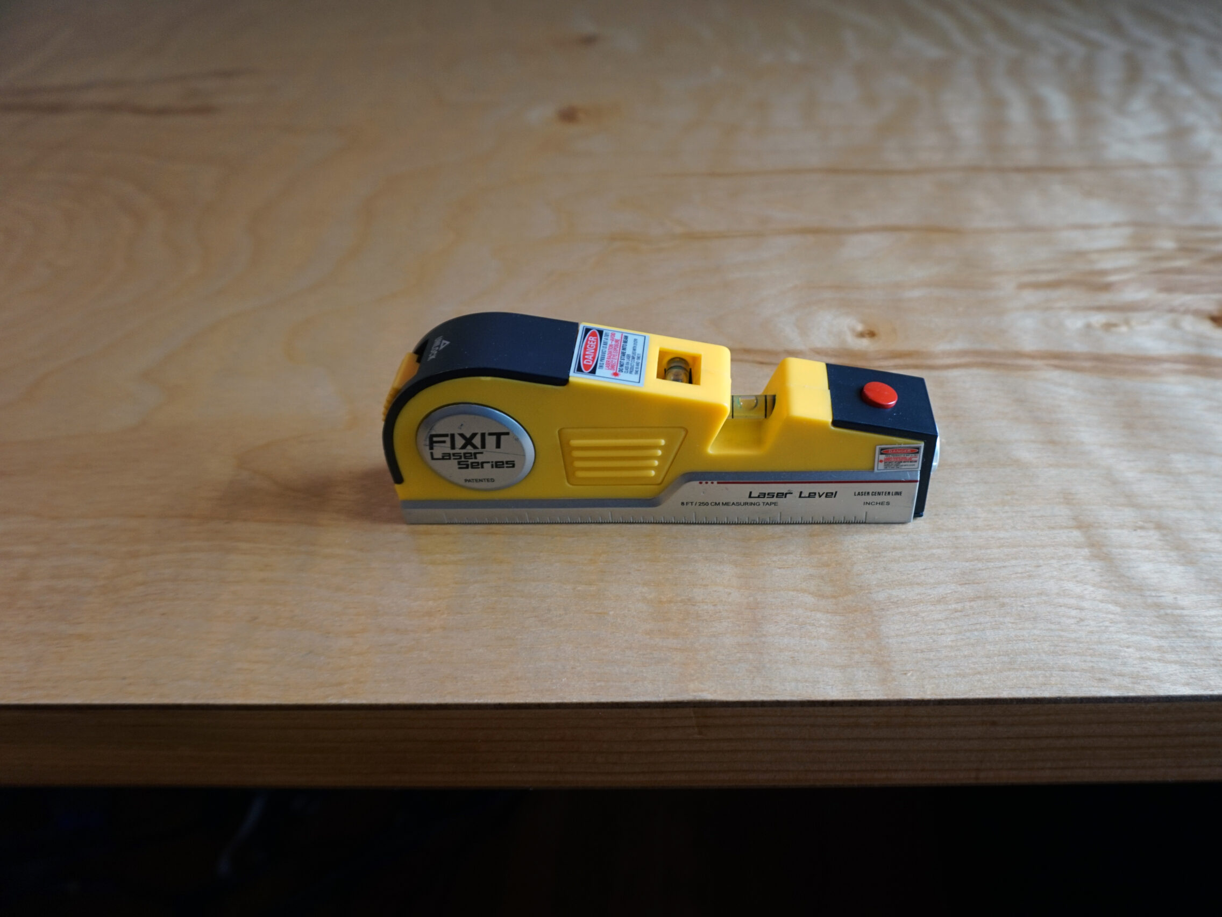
1. Depth of the circular silver label at (475, 446) from the viewer, in centimetres?
43.3
2. the depth at the silver metal strip, in centimetres?
45.6
3. Q: distance between the circular silver label at (475, 446) and the silver metal strip at (704, 500), in centimetres?
8.6
4. Would you say the spot at (121, 296) is behind the yellow plastic housing at (643, 428), depth-wise, from the camera's view? True or false?
True.
